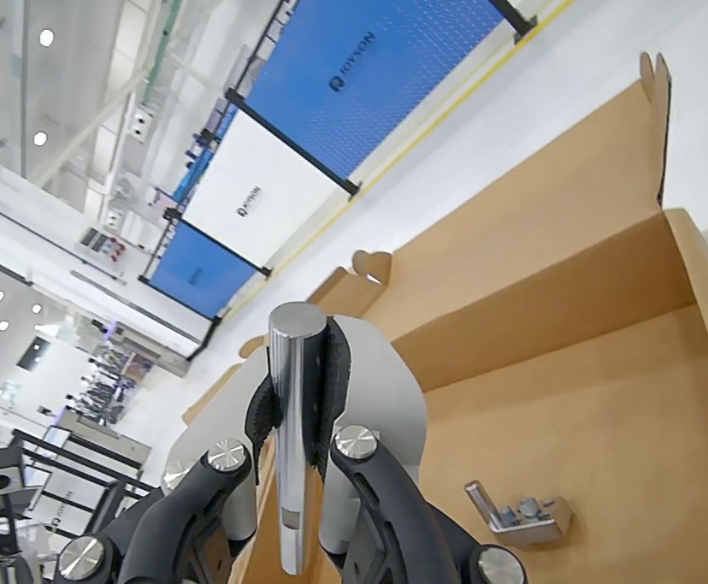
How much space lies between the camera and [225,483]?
0.074 meters

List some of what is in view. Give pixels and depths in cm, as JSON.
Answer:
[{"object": "small metal bracket", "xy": [519, 516], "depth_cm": 22.6}]

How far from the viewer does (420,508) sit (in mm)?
71

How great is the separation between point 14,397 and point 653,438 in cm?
643.9

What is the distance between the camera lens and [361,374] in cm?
10.1

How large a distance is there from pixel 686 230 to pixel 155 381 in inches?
214.02

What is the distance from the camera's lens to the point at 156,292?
14.082 ft

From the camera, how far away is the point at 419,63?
8.165ft

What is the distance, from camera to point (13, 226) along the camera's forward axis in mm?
3543

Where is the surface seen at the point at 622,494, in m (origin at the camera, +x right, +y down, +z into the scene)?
(0.134, 0.099, 0.203)

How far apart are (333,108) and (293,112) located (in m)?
0.260

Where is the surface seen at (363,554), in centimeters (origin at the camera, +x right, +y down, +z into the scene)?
(0.2, 5.1, 7.6)

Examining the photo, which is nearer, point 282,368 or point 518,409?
point 282,368

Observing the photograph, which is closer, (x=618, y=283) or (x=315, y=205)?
(x=618, y=283)

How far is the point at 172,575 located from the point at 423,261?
39.3 centimetres

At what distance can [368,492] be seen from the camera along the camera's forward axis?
0.076 metres

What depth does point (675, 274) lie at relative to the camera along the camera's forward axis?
229 millimetres

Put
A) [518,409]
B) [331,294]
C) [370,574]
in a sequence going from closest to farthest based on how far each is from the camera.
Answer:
1. [370,574]
2. [518,409]
3. [331,294]
